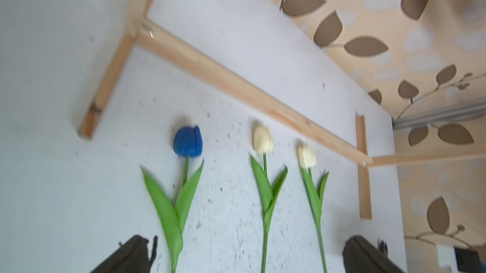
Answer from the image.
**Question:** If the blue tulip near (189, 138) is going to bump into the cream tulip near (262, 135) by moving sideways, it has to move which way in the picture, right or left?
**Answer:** Right.

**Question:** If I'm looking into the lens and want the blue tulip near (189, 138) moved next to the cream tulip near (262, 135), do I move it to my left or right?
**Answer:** Left.

